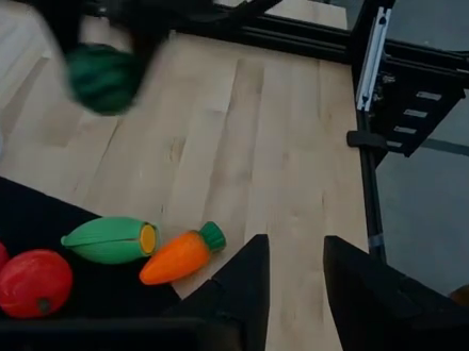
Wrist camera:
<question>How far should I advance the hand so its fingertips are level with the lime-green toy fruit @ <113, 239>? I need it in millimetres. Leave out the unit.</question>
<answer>190</answer>
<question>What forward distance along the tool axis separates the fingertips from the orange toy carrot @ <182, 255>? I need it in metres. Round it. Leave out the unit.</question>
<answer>0.20</answer>
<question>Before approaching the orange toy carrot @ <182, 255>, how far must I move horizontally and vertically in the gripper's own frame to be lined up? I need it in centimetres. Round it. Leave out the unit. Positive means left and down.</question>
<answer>+9, +12</answer>
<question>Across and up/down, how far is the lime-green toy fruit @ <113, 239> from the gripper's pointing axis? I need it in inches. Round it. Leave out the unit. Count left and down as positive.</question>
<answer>+6, +4</answer>
